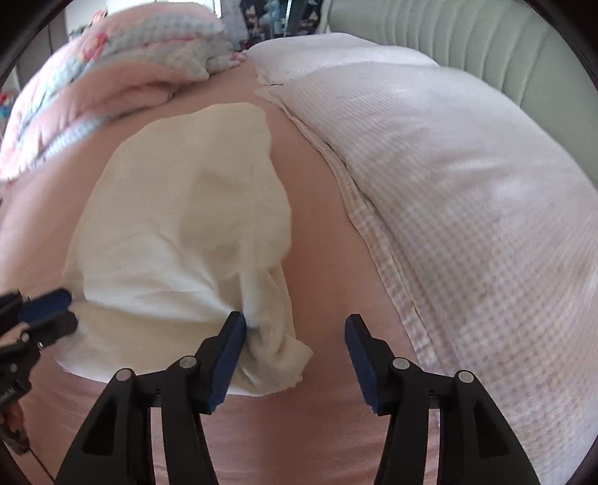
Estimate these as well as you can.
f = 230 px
Operator: Which is nearer in depth, the point at (165, 290) or the point at (394, 137)? Answer in a sentence.
Robot: The point at (165, 290) sits closer.
Operator: Find the distance between the point at (165, 290) and the point at (317, 428). Tell me briefly.
Robot: About 10.1 centimetres, straight-line.
Operator: How far back from the lens is the point at (382, 241)? Answer in a sentence.
Robot: The camera is 12.4 centimetres from the point at (382, 241).
Operator: camera to the point at (317, 428) distance pls
Tell me briefly.
Robot: Approximately 8.1 centimetres.
Operator: Find the real distance, not the image one, between the point at (389, 199) and the point at (394, 137). Answer in a sentence.
Robot: It's about 6.0 centimetres.
Operator: Is the point at (139, 257) in front of the point at (389, 199), as seen from the camera? Return a boolean.
Robot: true
Operator: Can you tell how far the point at (285, 215) is from the camera? Answer in a sentence.
Robot: It's roughly 11.5 centimetres from the lens.
